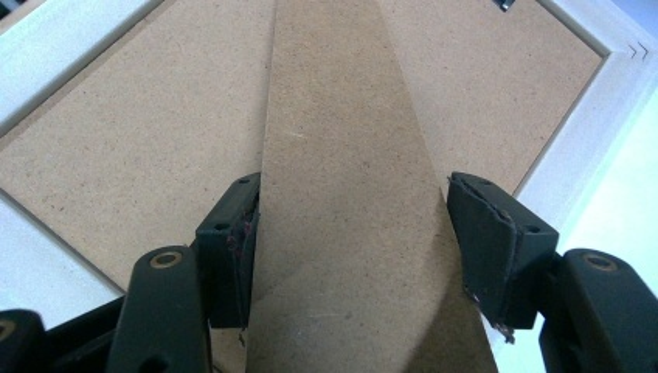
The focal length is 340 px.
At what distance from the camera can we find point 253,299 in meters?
0.074

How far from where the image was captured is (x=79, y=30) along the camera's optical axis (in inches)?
4.40

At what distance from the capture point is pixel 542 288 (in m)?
0.067

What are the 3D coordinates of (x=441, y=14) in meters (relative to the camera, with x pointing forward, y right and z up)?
(0.151, 0.051, 0.078)

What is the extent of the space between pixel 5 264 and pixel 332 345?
9.5 cm

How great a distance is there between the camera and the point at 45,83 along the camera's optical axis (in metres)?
0.107

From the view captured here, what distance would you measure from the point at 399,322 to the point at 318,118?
0.057 meters

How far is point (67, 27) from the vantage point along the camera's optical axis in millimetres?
110

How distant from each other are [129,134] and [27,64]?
37 mm

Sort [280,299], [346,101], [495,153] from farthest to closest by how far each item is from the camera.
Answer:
[495,153], [346,101], [280,299]

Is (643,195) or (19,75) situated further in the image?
(643,195)

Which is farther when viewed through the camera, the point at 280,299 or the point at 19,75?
the point at 19,75

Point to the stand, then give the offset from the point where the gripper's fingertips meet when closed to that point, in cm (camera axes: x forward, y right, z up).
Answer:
(342, 156), offset (-2.2, -0.6, 1.0)

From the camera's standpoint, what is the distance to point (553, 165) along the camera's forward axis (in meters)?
0.150

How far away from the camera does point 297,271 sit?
76 mm

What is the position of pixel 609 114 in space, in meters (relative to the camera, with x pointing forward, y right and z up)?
(0.158, 0.133, 0.034)

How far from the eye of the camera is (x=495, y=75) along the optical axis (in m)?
0.153

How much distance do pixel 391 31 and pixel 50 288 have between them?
0.474 feet
